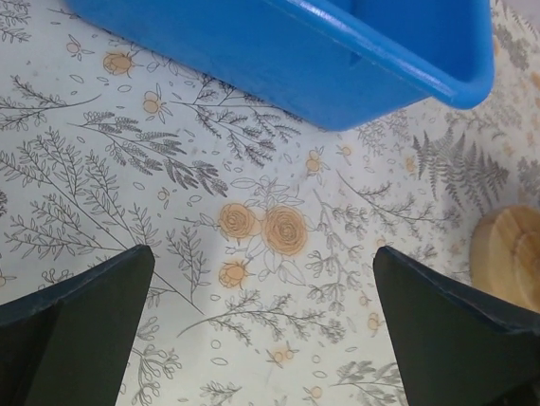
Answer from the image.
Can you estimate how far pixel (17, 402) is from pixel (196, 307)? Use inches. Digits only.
7.0

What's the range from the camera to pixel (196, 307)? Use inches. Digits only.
9.6

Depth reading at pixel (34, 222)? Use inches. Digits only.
8.6

